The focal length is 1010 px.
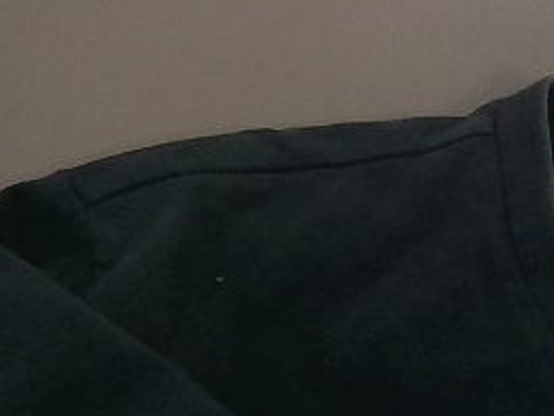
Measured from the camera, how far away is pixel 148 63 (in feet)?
1.014

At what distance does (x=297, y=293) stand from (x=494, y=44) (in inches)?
4.40

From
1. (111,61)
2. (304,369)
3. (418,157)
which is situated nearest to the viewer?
(304,369)

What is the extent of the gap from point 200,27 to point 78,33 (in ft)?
0.118

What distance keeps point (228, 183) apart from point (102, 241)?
3.6 cm

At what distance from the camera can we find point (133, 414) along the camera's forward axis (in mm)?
243

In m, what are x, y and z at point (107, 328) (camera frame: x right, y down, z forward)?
(-0.041, 0.029, 0.252)

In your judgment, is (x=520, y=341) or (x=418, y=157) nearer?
(x=520, y=341)

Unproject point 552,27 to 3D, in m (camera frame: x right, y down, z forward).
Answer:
(0.090, -0.059, 0.319)

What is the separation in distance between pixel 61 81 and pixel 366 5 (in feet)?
0.318

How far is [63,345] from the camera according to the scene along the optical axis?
25.0 cm

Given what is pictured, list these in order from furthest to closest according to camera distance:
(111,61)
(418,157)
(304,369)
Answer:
(111,61), (418,157), (304,369)

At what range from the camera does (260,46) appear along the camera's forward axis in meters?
0.313

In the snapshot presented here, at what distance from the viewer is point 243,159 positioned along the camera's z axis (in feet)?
0.924

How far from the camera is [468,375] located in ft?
0.824

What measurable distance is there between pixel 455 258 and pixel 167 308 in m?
0.075

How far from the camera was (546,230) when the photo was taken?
265 mm

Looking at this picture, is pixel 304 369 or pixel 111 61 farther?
pixel 111 61

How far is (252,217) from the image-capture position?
0.271m

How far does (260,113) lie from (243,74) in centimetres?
1.5

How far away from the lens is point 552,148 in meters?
0.290

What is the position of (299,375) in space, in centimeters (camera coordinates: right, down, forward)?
(0.6, 4.2, 25.2)
